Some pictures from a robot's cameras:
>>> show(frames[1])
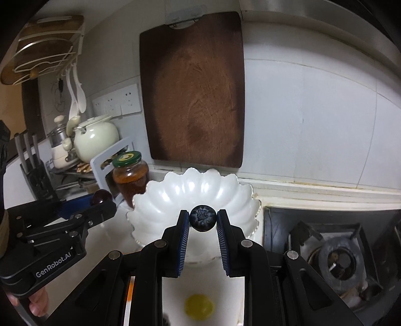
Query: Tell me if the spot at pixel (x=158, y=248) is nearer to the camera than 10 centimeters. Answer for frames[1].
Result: Yep.
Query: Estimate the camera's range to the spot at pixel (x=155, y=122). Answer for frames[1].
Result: Around 38.6 centimeters.
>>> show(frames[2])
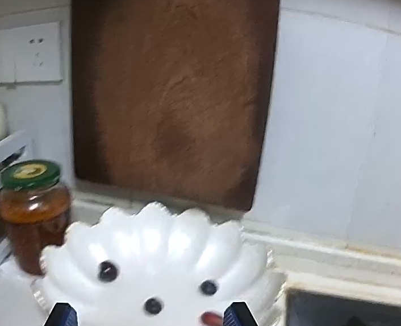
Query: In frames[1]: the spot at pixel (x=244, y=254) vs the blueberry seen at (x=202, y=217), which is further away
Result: The blueberry seen at (x=202, y=217).
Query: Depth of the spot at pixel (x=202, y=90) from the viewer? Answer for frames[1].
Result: Around 31.1 centimeters.
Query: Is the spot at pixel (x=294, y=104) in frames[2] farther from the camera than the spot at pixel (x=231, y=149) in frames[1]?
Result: Yep.
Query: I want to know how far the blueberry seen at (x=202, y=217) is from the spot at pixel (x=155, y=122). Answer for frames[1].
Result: Around 34.4 centimeters.
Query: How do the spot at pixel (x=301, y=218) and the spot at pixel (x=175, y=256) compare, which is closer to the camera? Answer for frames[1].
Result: The spot at pixel (x=175, y=256).
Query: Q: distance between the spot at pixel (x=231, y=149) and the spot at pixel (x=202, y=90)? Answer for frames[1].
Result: Around 15.4 centimeters.
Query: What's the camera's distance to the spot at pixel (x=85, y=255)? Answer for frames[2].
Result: Around 42.8 centimeters.
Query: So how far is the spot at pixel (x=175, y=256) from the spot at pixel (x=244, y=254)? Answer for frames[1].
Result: Around 3.5 centimeters.
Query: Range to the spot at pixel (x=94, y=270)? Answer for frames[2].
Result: Around 42.8 centimeters.
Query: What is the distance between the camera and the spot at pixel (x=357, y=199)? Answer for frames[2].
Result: Around 46.0 centimeters.
